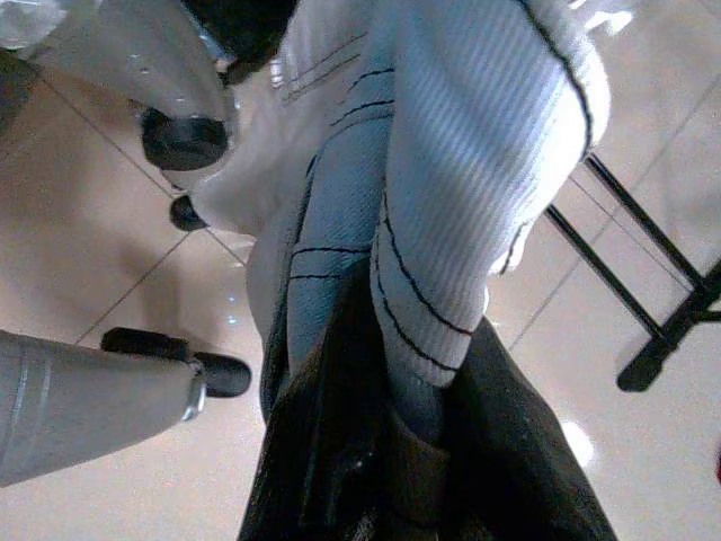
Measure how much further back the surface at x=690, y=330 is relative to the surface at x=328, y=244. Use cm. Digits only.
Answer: 70.8
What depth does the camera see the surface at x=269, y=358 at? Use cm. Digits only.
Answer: 10.9
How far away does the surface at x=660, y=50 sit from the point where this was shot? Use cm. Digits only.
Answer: 91.5
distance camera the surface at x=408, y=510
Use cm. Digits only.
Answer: 6.1
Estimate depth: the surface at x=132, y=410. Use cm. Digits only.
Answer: 35.1
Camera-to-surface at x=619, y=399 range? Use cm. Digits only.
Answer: 80.8
